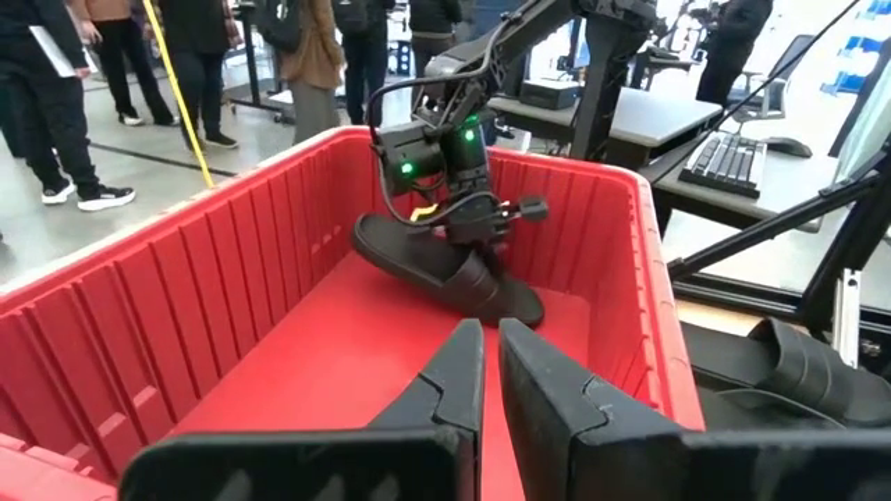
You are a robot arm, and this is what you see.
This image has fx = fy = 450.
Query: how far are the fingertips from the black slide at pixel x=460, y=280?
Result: 43.3 cm
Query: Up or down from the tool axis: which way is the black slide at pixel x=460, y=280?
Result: down
